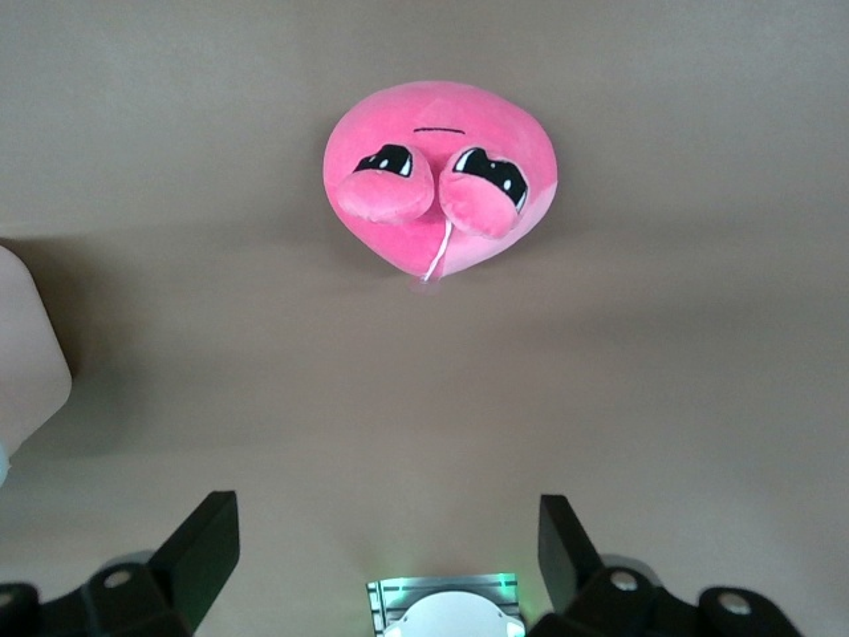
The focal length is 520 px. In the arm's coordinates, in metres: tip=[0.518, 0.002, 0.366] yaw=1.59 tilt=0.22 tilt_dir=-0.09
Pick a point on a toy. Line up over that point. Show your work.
Toy: at (441, 171)
Going straight down, the gripper lands at: (421, 260)
Offset right in the picture ≈ 0.018 m
Offset up in the picture ≈ 0.093 m
Picture right, in the arm's axes = (cos(yaw), sin(yaw)) = (cos(1.59), sin(1.59)) = (-0.019, 1.000)
Picture up, in the arm's axes = (-sin(yaw), cos(yaw)) = (-1.000, -0.019)
Move = offset right · picture right + offset up · picture up = 0.018 · (-0.019, 1.000) + 0.093 · (-1.000, -0.019) = (-0.093, 0.016) m
Goal = tip + move = (0.518, 0.002) + (-0.093, 0.016) = (0.425, 0.018) m
Length of the move = √((-0.093)² + 0.016²) = 0.094 m
Lined up before the move (within 0.02 m)? 0.094 ≥ 0.02, so no
